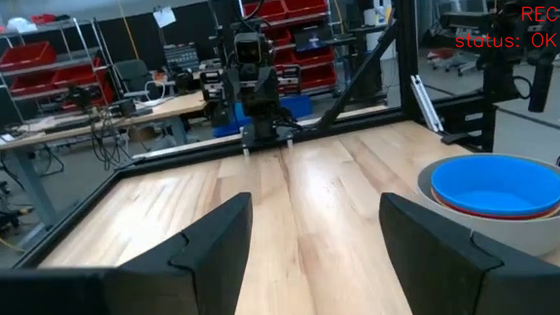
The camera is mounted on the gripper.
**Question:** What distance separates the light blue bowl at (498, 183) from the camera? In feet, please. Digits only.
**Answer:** 1.2

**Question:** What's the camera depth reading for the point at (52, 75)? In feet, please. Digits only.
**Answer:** 10.7

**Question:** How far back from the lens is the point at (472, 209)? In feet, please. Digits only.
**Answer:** 1.0

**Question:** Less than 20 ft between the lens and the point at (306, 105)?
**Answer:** Yep.

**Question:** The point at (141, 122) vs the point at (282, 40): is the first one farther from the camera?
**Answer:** Nope.

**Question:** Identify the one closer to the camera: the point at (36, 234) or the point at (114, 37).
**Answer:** point at (36, 234)

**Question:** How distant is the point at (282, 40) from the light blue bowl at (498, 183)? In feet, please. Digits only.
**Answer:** 11.6

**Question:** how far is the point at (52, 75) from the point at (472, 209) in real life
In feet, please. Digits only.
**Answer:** 13.1

